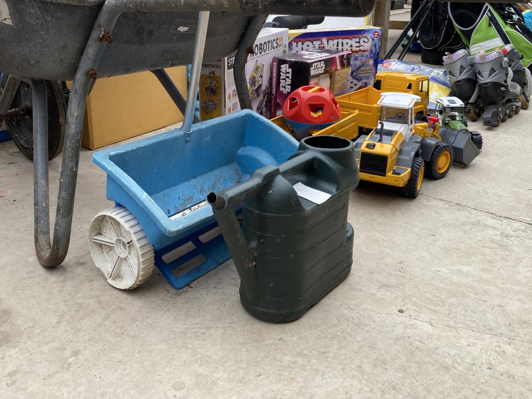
distance from camera to the yellow toy dump truck at <369, 105>: 2.09 meters.
the golf bag at <475, 23> observed depth: 2.91 meters.
the yellow toy dump truck at <369, 105> to the golf bag at <475, 23> dist: 1.15 meters.
